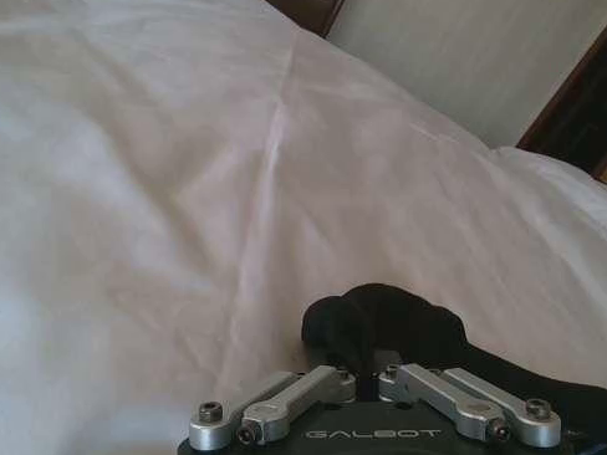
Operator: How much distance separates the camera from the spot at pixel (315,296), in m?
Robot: roughly 0.234 metres
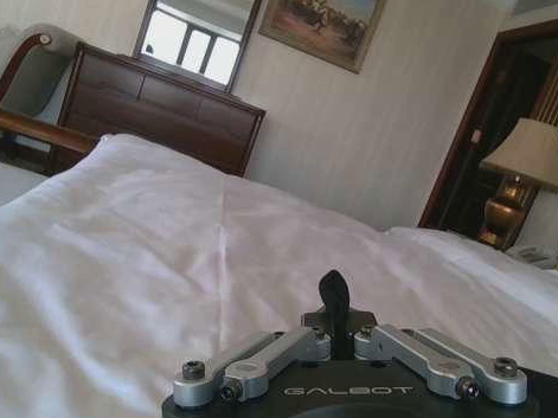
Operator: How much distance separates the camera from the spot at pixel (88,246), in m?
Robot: roughly 0.549 metres
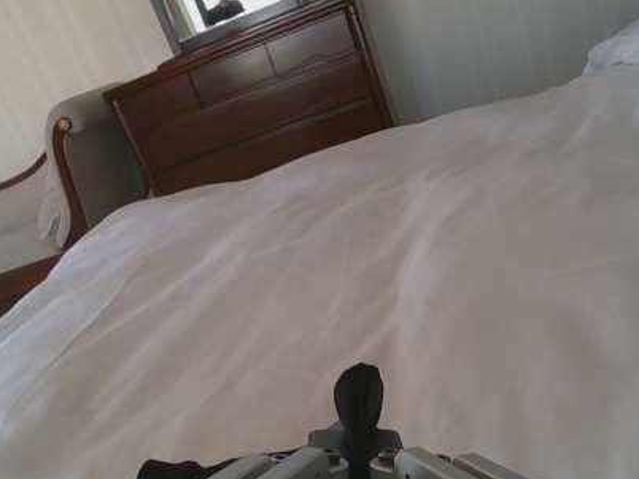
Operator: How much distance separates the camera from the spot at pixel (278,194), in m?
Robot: roughly 0.991 metres
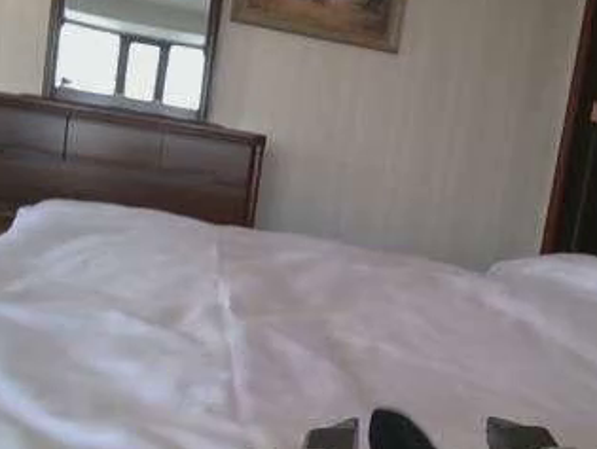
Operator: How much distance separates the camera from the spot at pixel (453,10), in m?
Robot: roughly 3.696 metres
